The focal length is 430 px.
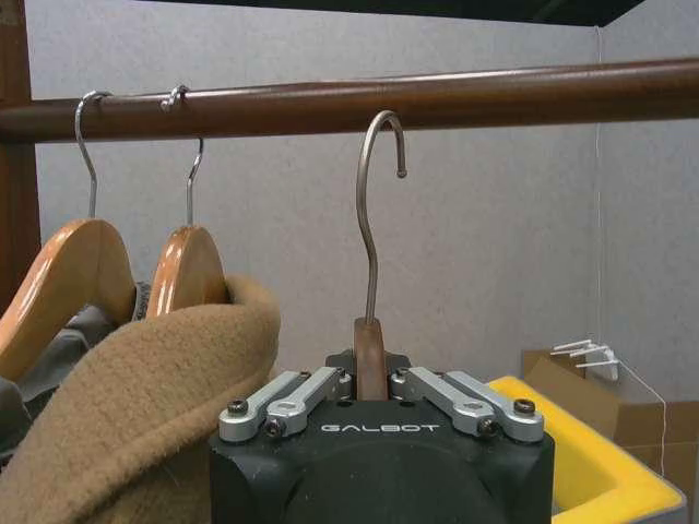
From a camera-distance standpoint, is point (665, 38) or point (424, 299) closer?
point (665, 38)

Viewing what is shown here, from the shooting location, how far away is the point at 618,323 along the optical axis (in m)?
1.636

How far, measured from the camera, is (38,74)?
1592 millimetres

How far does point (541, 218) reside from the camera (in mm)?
1840

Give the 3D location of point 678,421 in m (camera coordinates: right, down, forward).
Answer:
(0.983, 0.468, 1.249)

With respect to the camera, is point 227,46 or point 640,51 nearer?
point 640,51

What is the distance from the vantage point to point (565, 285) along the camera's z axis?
1868 mm

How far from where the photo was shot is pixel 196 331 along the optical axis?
0.565 ft

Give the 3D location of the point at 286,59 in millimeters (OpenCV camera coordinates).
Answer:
(-232, -814, 1695)

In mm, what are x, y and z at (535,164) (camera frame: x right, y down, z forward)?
(814, -425, 1817)

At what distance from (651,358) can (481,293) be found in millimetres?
644

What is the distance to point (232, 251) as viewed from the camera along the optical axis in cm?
174.9

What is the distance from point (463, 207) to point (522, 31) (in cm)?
77.1

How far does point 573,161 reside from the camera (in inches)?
71.95

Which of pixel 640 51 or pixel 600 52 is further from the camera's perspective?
pixel 600 52

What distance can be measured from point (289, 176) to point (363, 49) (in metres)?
0.590

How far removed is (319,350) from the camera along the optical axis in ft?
6.009

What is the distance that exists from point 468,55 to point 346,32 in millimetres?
510

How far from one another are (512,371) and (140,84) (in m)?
1.954

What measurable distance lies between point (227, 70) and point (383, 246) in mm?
940

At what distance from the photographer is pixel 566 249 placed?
1855mm
